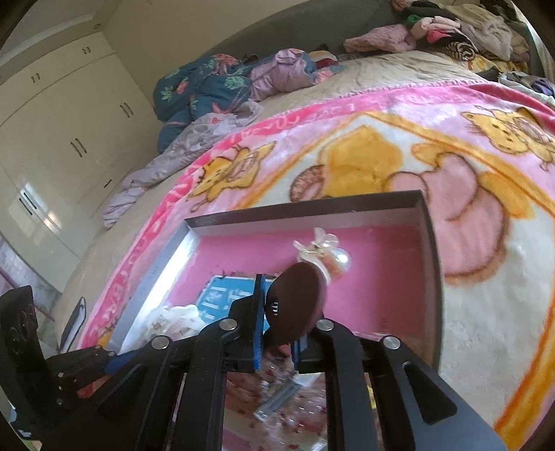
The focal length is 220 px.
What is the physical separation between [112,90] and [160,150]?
185.3cm

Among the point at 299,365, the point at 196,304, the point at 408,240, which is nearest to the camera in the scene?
the point at 299,365

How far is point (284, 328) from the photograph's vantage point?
0.262ft

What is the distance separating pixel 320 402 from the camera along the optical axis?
0.093 meters

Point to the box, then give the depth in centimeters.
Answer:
(427,243), 13.6 centimeters

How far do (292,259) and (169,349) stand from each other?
0.159 m

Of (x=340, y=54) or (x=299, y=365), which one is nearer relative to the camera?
(x=299, y=365)

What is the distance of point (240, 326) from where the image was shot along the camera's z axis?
7.9cm

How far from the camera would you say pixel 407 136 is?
0.269 meters

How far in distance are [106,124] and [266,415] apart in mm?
2774

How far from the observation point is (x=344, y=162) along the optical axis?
0.948ft

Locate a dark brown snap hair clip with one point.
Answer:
(296, 300)

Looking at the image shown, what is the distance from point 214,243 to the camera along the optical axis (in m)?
0.290

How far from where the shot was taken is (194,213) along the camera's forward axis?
1.283 feet

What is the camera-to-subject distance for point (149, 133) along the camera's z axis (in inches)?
87.90

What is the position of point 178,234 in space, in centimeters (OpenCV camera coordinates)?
(-14.3, 1.3, 29.5)

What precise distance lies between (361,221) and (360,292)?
0.066 m

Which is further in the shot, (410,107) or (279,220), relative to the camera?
(410,107)

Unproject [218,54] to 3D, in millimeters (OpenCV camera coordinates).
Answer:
(-384, -1131, 1084)
